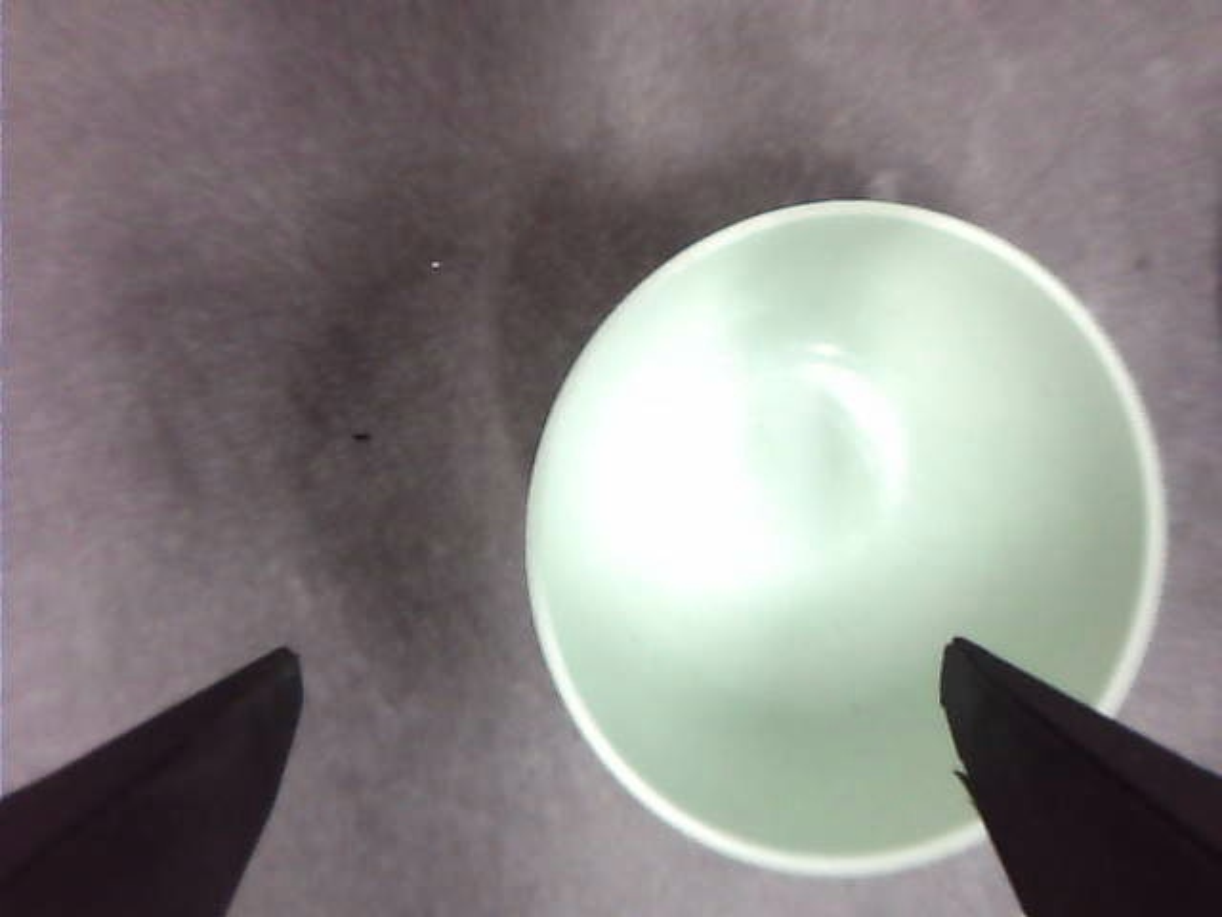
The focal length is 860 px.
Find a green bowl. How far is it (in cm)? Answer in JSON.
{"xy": [844, 526], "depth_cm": 23.4}
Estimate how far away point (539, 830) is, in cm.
22.7
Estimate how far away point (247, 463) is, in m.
0.21
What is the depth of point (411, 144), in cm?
21.9
